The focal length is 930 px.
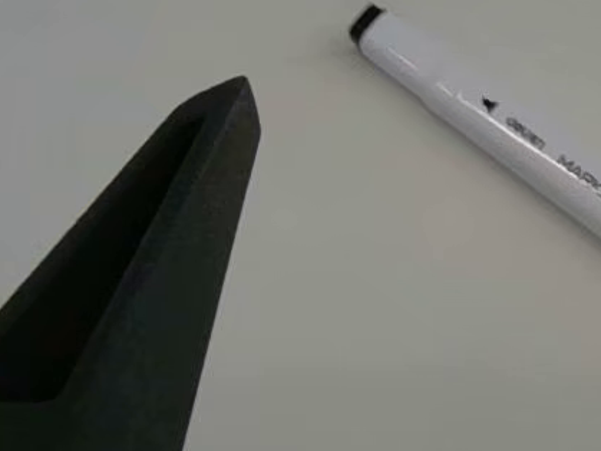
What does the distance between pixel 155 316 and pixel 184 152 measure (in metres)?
0.023

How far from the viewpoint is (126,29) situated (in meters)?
0.290

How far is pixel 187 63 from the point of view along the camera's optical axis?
0.284 m

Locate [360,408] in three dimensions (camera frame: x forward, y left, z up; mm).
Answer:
(253, -17, -48)

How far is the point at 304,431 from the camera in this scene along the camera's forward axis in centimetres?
25.5

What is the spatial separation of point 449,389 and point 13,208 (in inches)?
5.13

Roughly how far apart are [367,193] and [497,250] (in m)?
0.040

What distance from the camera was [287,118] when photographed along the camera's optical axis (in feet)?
0.900

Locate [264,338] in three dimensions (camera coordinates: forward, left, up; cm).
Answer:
(26.3, 0.8, -3.0)

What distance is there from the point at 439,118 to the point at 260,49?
0.186 feet

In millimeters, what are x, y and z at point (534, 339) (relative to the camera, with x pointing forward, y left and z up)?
(248, -63, -31)

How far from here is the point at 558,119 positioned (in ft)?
0.848

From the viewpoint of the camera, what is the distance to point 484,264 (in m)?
0.255

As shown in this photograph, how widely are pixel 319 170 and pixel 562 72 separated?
0.249ft

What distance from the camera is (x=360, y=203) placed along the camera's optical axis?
26.5 cm

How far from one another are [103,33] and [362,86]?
0.077 metres

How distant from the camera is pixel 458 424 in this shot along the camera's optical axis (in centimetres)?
24.7

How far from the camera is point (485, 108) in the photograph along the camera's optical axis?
0.248 metres
